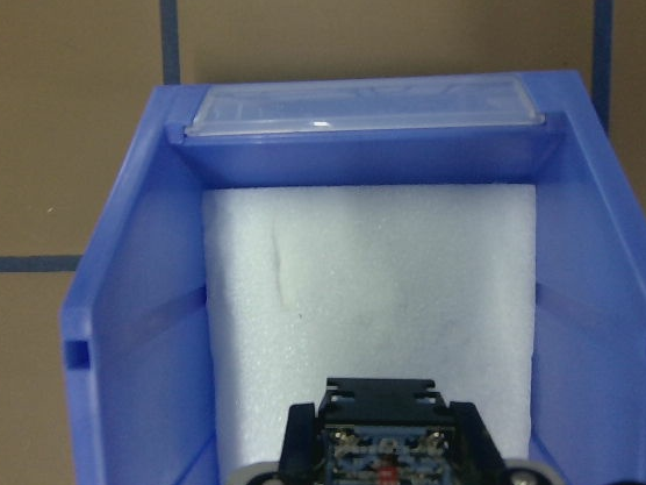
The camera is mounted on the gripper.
[request] For the surface at 426,454 and the surface at 37,65, whose distance to the camera is larger?
[reply] the surface at 37,65
[request] For the surface at 206,5 and the surface at 143,219, whose distance to the camera is larger?
[reply] the surface at 206,5
[request] For the surface at 540,193 and the surface at 142,306, whose distance to the camera is larger?
[reply] the surface at 540,193
[request] depth of the surface at 586,205
[reply] 8.3 inches
